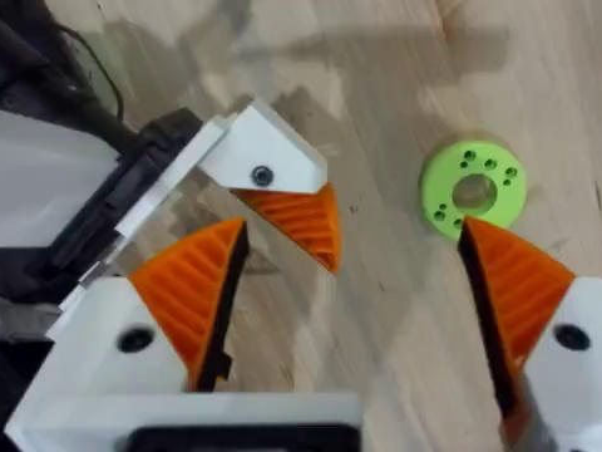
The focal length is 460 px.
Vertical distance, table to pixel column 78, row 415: 34 centimetres
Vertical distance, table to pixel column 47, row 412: 34 centimetres
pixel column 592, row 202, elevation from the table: 0 centimetres
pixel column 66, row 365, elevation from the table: 33 centimetres
